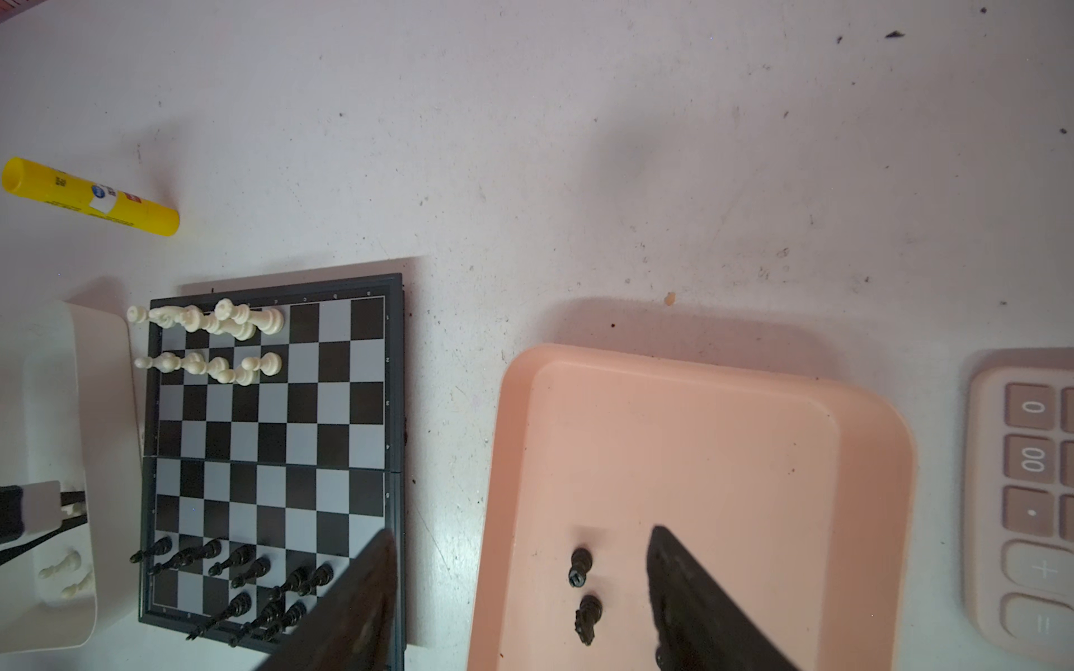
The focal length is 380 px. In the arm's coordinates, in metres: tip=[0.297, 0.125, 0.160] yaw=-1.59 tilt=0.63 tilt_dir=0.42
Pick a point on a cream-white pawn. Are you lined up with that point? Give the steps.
Cream-white pawn: pixel (270, 364)
Spot straight below the gripper: (585, 445)
Gap right in the picture ≈ -0.224 m
Gap up in the picture ≈ 0.049 m
Picture right, in the arm's axes = (cos(yaw), sin(yaw)) = (cos(-1.59), sin(-1.59)) = (-0.019, -1.000)
Picture up, in the arm's axes = (-sin(yaw), cos(yaw)) = (1.000, -0.019)
Move = gap right * picture right + gap up * picture up = -0.224 * (-0.019, -1.000) + 0.049 * (1.000, -0.019) = (0.053, 0.223) m
Target = tip + move = (0.297, 0.125) + (0.053, 0.223) = (0.350, 0.348) m
Length of the move = sqrt(0.053^2 + 0.223^2) = 0.229 m
Lined up (within 0.02 m)? 0.229 >= 0.02, so no
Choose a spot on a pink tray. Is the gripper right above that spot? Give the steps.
Pink tray: pixel (769, 464)
Spot straight below the gripper: (585, 445)
Gap right in the picture ≈ 0.099 m
Gap up in the picture ≈ -0.006 m
Picture right, in the arm's axes = (cos(yaw), sin(yaw)) = (cos(-1.59), sin(-1.59)) = (-0.019, -1.000)
Picture up, in the arm's axes = (-sin(yaw), cos(yaw)) = (1.000, -0.019)
Move = gap right * picture right + gap up * picture up = 0.099 * (-0.019, -1.000) + (-0.006) * (1.000, -0.019) = (-0.008, -0.099) m
Target = tip + move = (0.297, 0.125) + (-0.008, -0.099) = (0.289, 0.026) m
Length of the move = sqrt((-0.008)^2 + (-0.099)^2) = 0.099 m
Lined up (within 0.02 m)? 0.099 >= 0.02, so no
